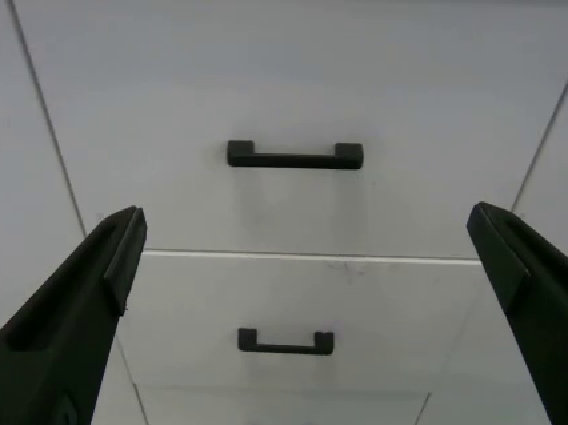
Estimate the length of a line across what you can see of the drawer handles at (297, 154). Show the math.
True span ~ 9.6 cm
Edge pixels: (226, 153), (363, 156)
Apparent span = sqrt((363 - 226)**2 + (156 - 153)**2) = 137 px
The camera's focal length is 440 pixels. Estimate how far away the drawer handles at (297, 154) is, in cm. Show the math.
Depth = focal length * true span / apparent span = 440 * 9.6 / 137 = 30.8 cm
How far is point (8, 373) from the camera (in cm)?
7.4
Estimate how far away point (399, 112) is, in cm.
30.8
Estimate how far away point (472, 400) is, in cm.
52.9
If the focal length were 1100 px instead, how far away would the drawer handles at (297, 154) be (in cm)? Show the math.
Depth = focal length * true span / apparent span = 1100 * 9.6 / 137 = 77.1 cm
